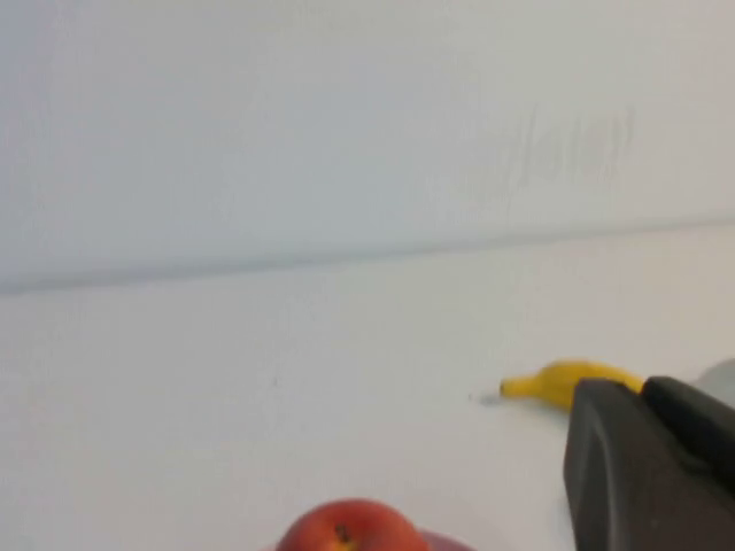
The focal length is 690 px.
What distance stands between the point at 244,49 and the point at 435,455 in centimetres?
37.1

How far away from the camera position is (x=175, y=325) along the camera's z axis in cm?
60.3

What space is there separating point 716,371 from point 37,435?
1.631 feet

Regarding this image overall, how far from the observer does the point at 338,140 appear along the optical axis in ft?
2.150

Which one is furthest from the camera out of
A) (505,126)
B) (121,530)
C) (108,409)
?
(505,126)

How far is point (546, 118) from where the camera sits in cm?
70.2

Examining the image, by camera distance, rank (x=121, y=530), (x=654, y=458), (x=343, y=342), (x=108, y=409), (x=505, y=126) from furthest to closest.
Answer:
(x=505, y=126)
(x=343, y=342)
(x=108, y=409)
(x=121, y=530)
(x=654, y=458)

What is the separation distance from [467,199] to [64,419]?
0.435 m

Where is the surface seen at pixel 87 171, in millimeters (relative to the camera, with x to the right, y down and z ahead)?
(-240, -104, 611)

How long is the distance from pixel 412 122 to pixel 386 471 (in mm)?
355

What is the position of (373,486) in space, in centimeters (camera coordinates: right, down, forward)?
(0.6, 12.2, 43.5)

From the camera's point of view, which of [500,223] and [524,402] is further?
[500,223]

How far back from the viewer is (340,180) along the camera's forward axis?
26.61 inches

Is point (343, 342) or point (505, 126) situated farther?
point (505, 126)

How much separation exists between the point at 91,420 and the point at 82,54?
29.2cm

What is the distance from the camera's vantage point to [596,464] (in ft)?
0.321

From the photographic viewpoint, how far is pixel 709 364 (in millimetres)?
562

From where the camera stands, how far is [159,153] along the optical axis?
2.030 feet

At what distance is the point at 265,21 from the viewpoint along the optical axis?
58.6 centimetres

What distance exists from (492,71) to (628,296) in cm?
24.9

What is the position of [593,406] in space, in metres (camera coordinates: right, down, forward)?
(0.033, 0.017, 0.102)

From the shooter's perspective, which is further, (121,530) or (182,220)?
(182,220)

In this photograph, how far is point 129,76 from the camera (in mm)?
581
